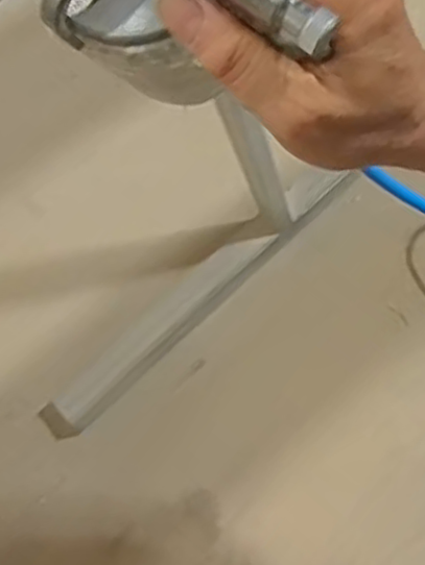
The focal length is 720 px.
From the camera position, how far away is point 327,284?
1.052 metres

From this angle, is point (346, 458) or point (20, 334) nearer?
point (346, 458)

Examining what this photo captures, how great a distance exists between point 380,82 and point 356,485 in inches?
32.67

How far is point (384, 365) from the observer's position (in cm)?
102.7

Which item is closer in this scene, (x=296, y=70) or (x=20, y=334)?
(x=296, y=70)

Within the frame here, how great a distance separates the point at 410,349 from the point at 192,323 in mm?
318

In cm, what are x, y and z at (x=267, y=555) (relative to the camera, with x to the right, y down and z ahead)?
(7.7, 35.0, 97.6)

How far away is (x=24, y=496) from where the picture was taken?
1.053 m

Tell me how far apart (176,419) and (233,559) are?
19.5 centimetres

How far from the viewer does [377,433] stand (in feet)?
3.297

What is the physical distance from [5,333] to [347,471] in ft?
1.787

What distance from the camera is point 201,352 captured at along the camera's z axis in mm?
1062

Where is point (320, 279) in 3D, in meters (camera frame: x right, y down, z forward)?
(0.160, -0.005, 1.053)

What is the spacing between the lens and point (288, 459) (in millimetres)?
1013

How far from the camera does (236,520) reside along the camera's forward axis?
99.7 cm

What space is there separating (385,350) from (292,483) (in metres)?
0.221

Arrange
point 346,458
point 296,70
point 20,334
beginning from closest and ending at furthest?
point 296,70, point 346,458, point 20,334

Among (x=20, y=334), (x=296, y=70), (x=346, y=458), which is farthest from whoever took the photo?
(x=20, y=334)

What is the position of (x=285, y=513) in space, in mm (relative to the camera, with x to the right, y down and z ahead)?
(101, 303, 990)

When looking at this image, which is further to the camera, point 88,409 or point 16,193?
point 16,193

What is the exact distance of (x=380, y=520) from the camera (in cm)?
96.8

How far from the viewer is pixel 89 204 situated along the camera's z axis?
119.5 cm

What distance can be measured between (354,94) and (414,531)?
840 mm
